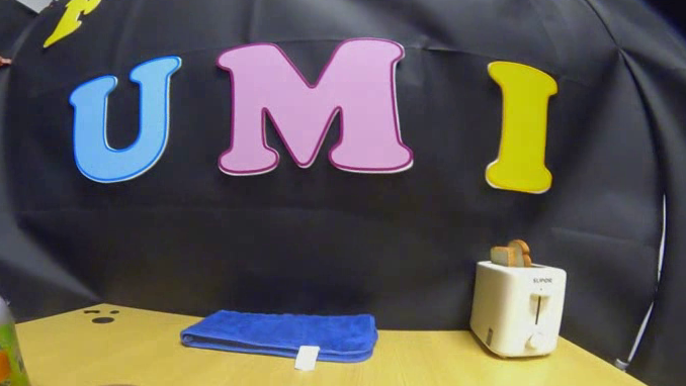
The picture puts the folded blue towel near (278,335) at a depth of 53.0 cm.
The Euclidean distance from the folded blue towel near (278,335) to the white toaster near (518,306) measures 43.4 cm.
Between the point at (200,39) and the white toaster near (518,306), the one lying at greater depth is the point at (200,39).
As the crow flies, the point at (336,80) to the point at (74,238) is 83.8 cm.
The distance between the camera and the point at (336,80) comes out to 64.3 cm.
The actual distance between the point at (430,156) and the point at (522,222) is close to 26.1 cm.
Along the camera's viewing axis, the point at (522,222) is 63.4 cm out.
